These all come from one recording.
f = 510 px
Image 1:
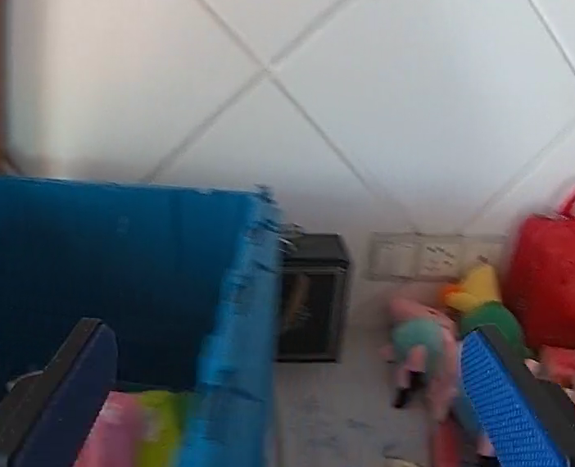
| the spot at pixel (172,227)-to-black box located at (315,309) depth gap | 4.8 inches |
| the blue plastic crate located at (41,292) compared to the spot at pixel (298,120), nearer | the blue plastic crate located at (41,292) |
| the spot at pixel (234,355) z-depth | 11.2 inches |
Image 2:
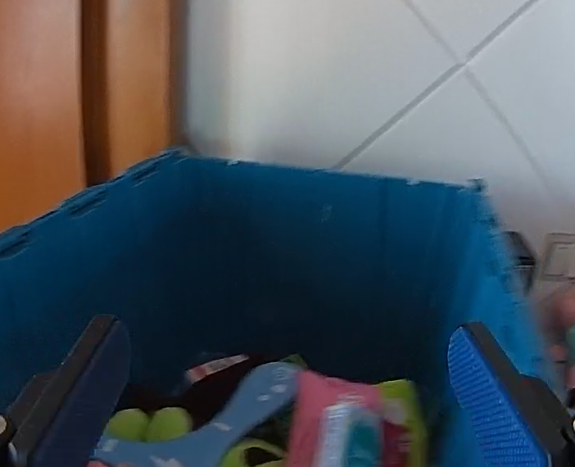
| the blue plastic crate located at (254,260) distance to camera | 26.3 inches |
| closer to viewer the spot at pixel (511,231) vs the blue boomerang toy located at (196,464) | the blue boomerang toy located at (196,464) |
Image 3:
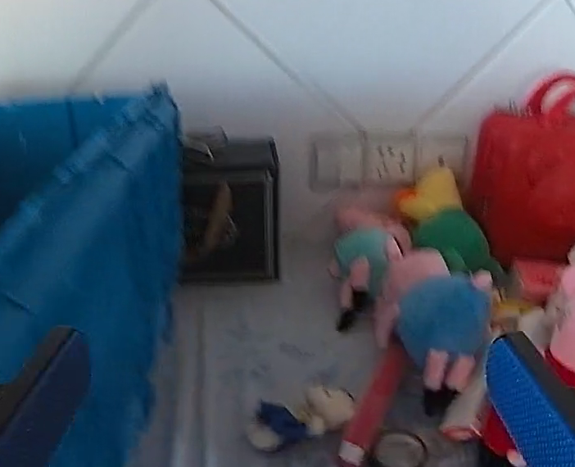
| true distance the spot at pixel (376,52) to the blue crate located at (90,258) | 22.1 inches |
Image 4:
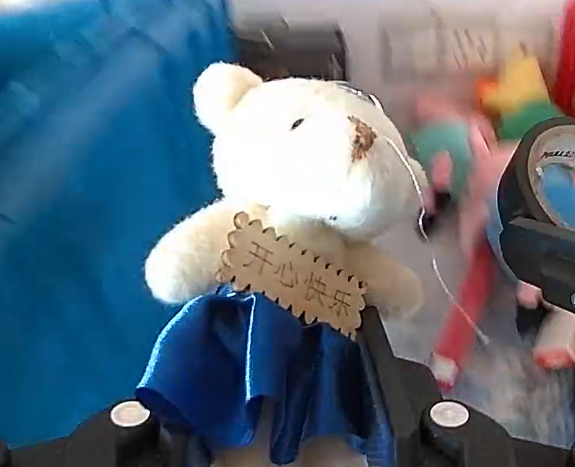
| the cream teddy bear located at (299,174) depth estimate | 3.7 inches |
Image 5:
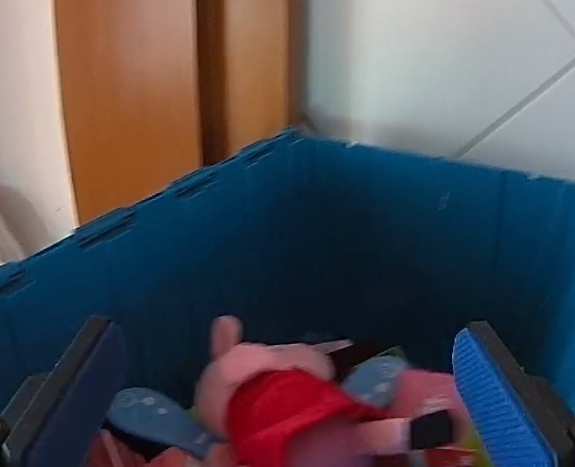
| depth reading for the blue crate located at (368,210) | 24.9 inches |
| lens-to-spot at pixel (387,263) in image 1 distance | 33.4 inches |
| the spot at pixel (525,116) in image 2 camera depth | 27.7 inches |
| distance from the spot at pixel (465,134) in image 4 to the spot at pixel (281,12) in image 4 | 11.4 inches |
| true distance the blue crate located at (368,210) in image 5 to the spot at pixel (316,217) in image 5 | 2.9 inches |
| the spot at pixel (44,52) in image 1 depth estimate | 27.1 inches |
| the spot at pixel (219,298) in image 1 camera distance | 25.5 inches |
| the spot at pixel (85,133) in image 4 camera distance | 8.2 inches |
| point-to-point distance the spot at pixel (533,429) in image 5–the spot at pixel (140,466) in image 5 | 12.8 inches |
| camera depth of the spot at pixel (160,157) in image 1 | 30.2 inches |
